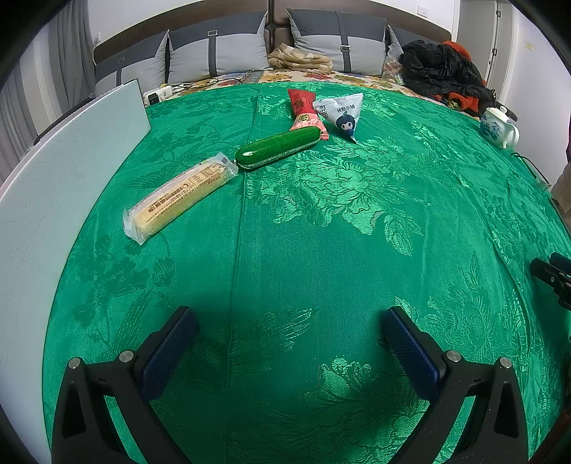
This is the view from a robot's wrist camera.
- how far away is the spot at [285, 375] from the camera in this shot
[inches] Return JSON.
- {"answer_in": 3.6}
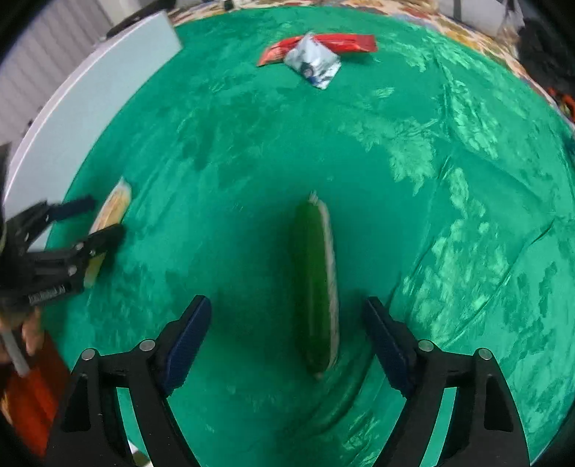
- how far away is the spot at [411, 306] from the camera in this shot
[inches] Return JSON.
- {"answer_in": 4.5}
